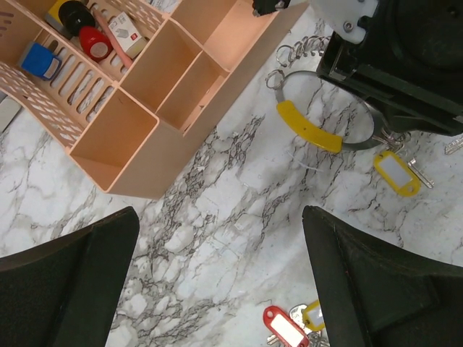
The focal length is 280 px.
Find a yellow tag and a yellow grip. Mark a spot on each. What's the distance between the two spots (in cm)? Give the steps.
Yellow tag: pixel (389, 165), depth ≈ 26.9 cm
Yellow grip: pixel (330, 142), depth ≈ 28.4 cm
Offset across the image ≈ 5.7 cm
Depth offset = 28.4 - 26.9 = 1.5 cm
Straight-line distance = sqrt(offset across the image^2 + depth offset^2) = sqrt(5.7^2 + 1.5^2) = 5.9 cm
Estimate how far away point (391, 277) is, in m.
0.068
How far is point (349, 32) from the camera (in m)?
0.155
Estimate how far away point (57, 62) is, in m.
0.402
